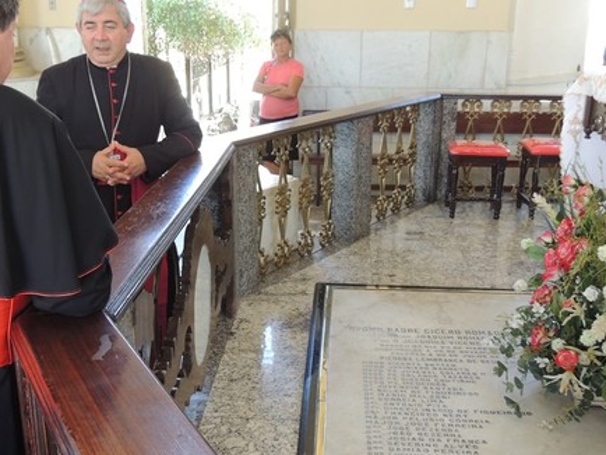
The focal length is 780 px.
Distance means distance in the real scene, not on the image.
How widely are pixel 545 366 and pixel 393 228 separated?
10.6ft

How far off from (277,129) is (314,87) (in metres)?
4.33

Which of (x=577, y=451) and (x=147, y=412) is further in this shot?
(x=577, y=451)

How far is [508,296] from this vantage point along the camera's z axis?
4651mm

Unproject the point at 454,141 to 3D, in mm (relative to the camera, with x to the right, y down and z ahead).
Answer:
(1395, -790, 7262)

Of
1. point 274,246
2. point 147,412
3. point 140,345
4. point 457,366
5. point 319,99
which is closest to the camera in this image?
point 147,412

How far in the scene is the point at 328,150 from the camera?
5553 millimetres

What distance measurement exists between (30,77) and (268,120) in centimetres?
302

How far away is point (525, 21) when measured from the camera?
339 inches

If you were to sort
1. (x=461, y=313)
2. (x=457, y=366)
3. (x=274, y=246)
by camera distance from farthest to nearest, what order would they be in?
1. (x=274, y=246)
2. (x=461, y=313)
3. (x=457, y=366)

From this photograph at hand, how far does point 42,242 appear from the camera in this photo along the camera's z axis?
1.39 m

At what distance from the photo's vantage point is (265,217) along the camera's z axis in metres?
5.08

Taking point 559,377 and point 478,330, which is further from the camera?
point 478,330

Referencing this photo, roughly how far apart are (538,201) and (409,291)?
5.47 feet

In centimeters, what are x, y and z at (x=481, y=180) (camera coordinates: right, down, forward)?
(181, -48, 803)

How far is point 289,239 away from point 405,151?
6.69ft

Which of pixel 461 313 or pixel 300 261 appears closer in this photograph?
pixel 461 313

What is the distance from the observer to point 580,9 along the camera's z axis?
852 cm

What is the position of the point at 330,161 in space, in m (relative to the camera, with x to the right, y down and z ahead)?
(0.20, -0.48, 5.68)

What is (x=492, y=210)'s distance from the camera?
701cm

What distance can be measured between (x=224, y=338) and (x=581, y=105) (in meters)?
2.34

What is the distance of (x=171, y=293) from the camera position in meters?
3.11

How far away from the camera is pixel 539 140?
724cm
